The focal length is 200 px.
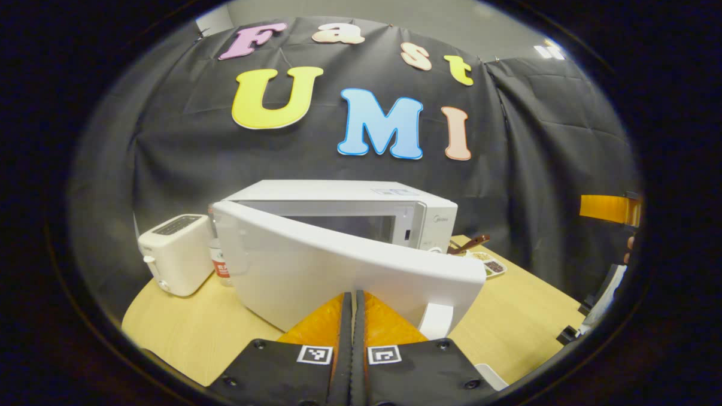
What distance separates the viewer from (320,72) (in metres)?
0.582

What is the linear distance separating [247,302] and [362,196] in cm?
32.6

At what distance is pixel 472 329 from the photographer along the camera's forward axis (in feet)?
0.897

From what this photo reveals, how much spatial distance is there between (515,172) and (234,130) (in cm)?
139.6

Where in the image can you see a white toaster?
(176, 251)

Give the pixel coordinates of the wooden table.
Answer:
[188,329]

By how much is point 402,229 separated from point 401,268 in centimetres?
23.5

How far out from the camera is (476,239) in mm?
395

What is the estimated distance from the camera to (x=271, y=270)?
0.189 meters

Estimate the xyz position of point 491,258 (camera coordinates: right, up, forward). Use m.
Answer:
(0.492, -0.231, 0.567)

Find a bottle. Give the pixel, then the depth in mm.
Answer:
(219, 263), 360 mm

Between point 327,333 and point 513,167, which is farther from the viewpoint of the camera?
point 513,167

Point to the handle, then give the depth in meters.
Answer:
[436,320], 0.101 meters

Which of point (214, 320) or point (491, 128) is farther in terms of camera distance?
point (491, 128)

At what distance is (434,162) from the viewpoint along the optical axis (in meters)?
0.780

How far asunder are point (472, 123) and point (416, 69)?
0.429 metres

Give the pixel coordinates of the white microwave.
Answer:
(343, 194)

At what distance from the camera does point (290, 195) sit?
0.324m

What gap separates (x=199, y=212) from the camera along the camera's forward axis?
55.3 cm

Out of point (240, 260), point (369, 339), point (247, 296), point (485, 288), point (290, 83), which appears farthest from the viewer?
point (290, 83)

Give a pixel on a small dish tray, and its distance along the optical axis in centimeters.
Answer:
[488, 264], 52.5 centimeters

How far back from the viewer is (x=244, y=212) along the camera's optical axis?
0.198 meters

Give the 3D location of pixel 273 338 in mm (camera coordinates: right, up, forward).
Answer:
(-163, -288, 245)
